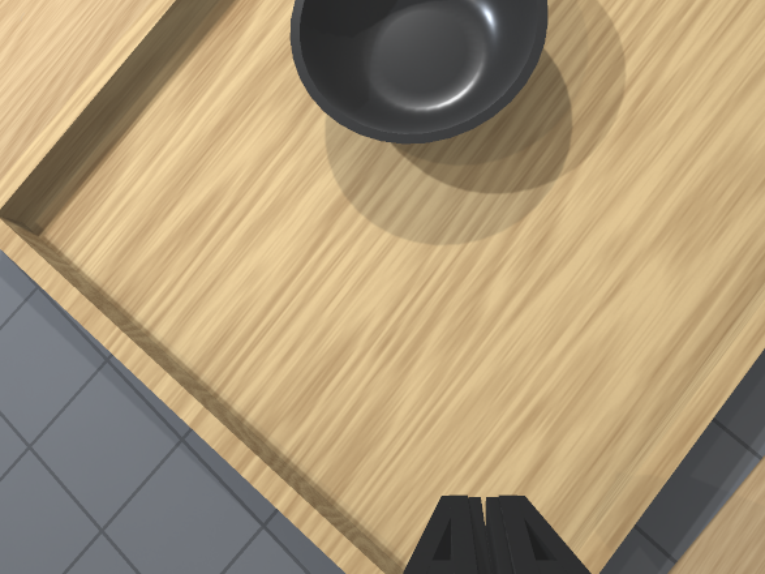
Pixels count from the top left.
<question>how far is the hand from the tray at [455, 260] at the finger tips
Roughly is fine.</question>
<answer>3 inches</answer>
<question>Is the closest approach of the TCP's axis to the bowl at [417, 37] within 2 inches? Answer yes or no.</question>
<answer>no</answer>
<question>Looking at this frame, how far are the fingertips from the spot at [5, 77]? Roughly is fine.</question>
<answer>9 inches</answer>
